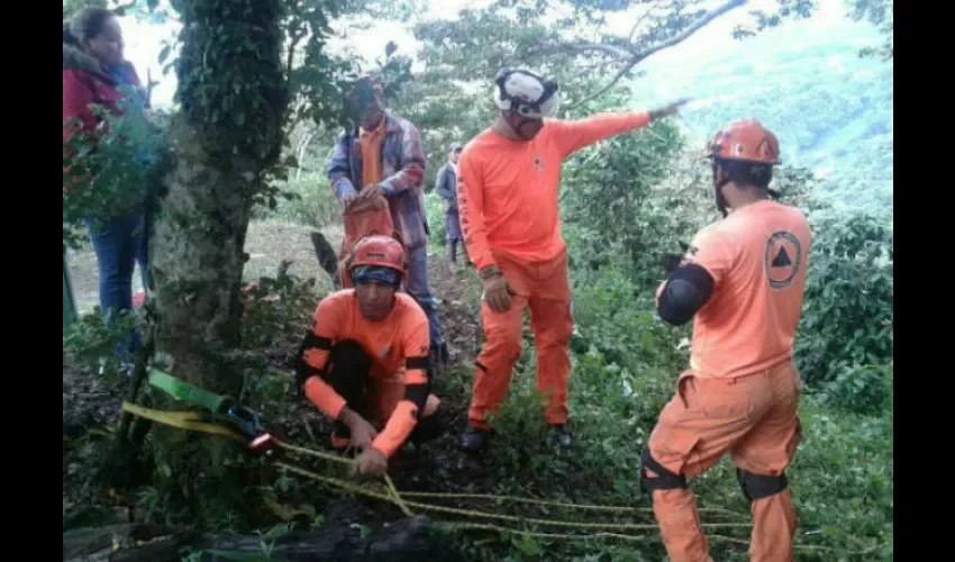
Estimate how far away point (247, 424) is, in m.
2.585
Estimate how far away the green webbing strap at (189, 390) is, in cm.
253.9
